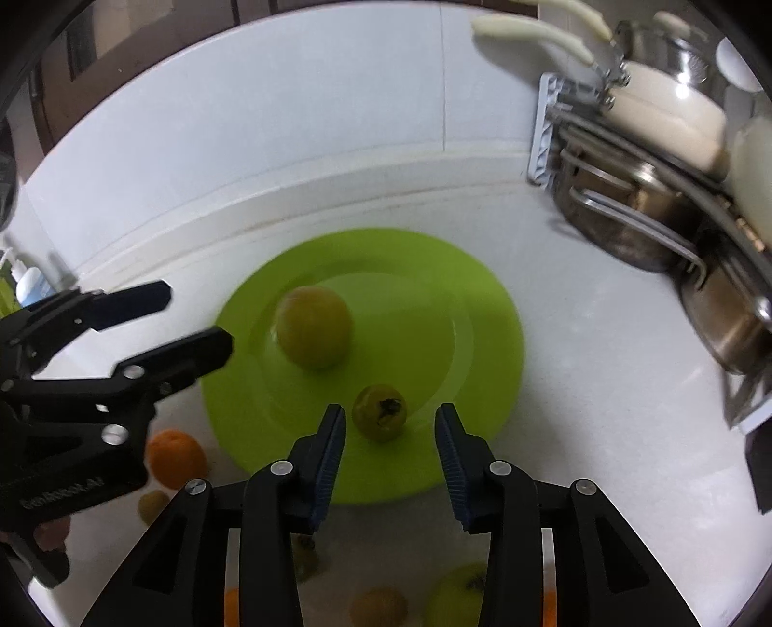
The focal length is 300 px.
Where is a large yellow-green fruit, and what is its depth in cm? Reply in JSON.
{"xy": [312, 320], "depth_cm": 16.5}
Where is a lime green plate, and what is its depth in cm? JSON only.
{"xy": [438, 332], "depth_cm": 20.1}
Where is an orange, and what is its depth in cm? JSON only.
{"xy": [175, 456], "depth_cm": 12.7}
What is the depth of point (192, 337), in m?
0.09
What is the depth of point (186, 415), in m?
0.18
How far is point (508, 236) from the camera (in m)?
0.28
